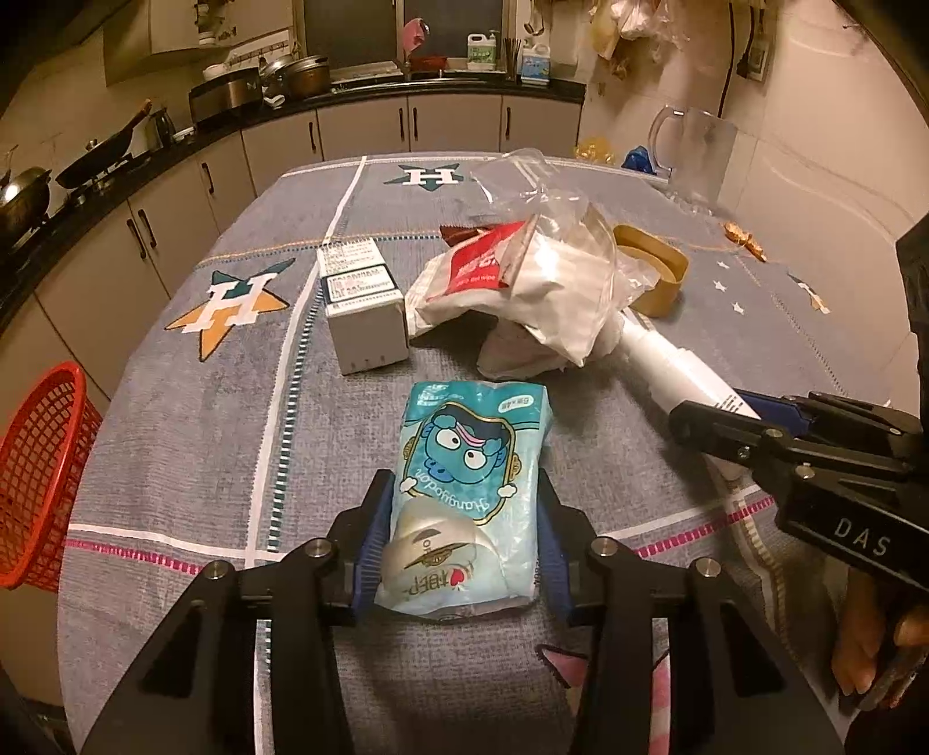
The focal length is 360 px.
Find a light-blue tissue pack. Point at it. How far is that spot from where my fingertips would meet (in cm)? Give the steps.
Where the fingertips would meet: at (461, 479), depth ≈ 13.1 cm
Light-blue tissue pack: at (463, 557), depth ≈ 9.3 cm
Forward = object depth − fingertip depth = 9.3 − 13.1 = -3.8 cm
Right of the fingertips ≈ 0.1 cm
Down from the fingertips ≈ 1.4 cm
Total distance = √(forward² + right² + down²) = √((-3.8)² + 0.1² + 1.4²) = 4.1 cm
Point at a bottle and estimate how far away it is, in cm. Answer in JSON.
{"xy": [675, 376], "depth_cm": 13.7}
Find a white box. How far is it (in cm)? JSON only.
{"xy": [366, 313], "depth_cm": 14.9}
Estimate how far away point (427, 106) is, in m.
1.081
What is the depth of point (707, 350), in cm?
19.5
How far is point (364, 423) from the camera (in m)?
0.152
